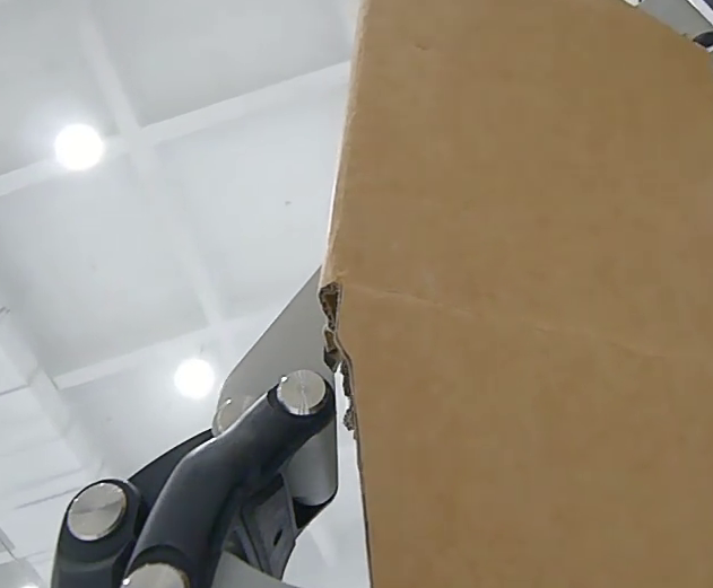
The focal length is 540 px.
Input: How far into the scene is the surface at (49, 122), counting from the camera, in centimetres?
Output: 297.6 centimetres.
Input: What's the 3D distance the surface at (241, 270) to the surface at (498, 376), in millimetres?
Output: 3637 millimetres.
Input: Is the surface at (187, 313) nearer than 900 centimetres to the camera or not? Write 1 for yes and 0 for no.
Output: 1
